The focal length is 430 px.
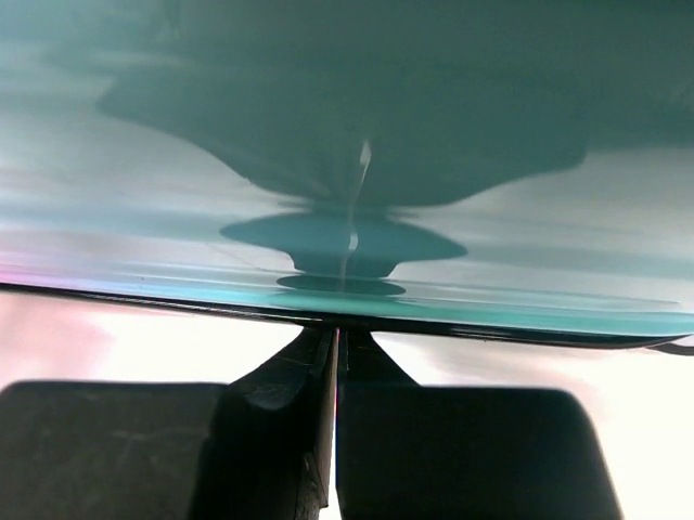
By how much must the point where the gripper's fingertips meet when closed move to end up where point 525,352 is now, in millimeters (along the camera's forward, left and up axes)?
(69, -93, -30)

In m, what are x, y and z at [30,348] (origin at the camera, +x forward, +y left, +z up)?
(0.229, 0.177, -0.050)

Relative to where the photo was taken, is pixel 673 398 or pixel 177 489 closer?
pixel 177 489

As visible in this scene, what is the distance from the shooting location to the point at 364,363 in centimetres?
9.0

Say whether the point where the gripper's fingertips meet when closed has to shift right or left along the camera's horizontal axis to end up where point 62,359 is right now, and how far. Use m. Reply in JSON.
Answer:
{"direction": "left", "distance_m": 0.154}

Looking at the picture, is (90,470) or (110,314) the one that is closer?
(90,470)

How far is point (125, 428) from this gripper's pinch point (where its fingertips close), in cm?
11.8

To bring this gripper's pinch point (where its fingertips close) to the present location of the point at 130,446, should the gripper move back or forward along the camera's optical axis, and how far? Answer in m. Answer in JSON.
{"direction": "back", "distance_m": 0.118}

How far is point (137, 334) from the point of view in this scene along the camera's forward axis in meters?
0.227

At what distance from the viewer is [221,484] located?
3.7 centimetres

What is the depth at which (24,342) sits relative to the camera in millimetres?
229

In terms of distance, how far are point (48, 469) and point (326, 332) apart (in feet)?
0.273

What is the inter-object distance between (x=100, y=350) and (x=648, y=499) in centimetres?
29.1

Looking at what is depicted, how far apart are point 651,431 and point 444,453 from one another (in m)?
0.240

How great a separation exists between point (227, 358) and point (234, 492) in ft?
0.634

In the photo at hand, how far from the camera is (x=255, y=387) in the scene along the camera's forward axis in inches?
2.98

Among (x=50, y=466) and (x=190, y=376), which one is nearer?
(x=50, y=466)

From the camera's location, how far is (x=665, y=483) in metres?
0.207

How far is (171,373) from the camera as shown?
0.736 feet

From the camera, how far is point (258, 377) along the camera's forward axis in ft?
0.268

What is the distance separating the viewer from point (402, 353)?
0.221 m

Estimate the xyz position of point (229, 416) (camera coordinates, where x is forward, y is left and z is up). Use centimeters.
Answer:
(3.8, 1.1, -1.4)

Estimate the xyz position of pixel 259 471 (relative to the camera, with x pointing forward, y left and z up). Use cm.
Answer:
(5.0, 1.1, -2.5)
